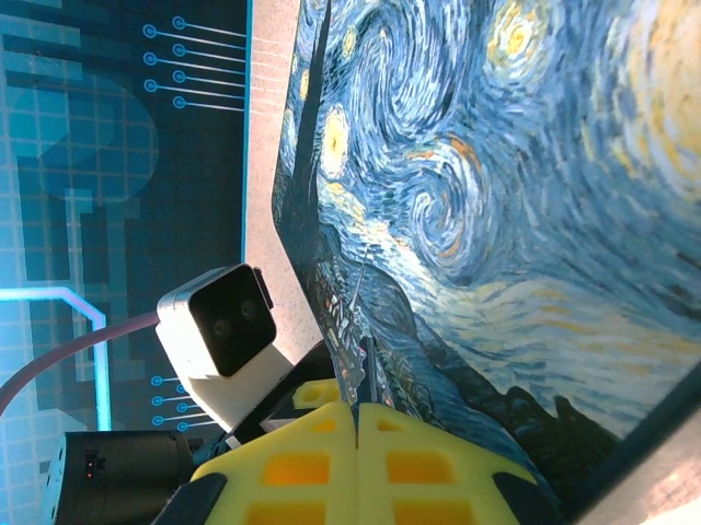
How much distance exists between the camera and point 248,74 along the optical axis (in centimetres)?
66.7

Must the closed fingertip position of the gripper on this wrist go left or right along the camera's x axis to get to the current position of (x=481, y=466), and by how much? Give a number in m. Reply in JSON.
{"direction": "right", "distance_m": 0.018}

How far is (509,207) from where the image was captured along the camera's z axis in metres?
0.071

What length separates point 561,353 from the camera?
0.063 m

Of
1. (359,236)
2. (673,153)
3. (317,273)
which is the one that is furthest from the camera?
(317,273)

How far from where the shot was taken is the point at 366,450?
0.230ft

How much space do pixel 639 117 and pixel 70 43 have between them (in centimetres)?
72.4

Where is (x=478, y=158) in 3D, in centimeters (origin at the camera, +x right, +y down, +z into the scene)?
(2.3, -2.0, 7.8)

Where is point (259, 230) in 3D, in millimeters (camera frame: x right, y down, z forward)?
(-123, -48, 565)

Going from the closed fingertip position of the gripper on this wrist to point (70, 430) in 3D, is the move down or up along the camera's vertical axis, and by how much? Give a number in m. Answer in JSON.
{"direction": "down", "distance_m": 0.224}

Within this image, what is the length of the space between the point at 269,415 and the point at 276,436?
107 millimetres

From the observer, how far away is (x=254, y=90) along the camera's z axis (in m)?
0.578

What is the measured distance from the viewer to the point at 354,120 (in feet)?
0.402

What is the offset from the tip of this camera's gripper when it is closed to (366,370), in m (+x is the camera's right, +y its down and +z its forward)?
(0.003, -0.005, 0.028)

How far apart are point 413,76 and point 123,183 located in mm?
649

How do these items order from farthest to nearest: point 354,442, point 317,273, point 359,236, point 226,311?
point 226,311, point 317,273, point 359,236, point 354,442

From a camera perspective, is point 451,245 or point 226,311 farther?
point 226,311

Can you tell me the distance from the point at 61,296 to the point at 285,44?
491 millimetres

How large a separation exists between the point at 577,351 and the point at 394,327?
0.051 meters

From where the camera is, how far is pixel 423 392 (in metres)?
0.096

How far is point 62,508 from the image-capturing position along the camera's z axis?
0.188m

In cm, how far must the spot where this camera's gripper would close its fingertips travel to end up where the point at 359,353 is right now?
3.3

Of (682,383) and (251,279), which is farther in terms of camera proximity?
(251,279)

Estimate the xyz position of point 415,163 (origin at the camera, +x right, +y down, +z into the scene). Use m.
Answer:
(0.014, -0.023, 0.096)

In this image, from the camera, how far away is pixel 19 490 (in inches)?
25.87

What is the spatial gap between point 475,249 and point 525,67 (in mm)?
31

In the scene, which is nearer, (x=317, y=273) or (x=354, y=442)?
(x=354, y=442)
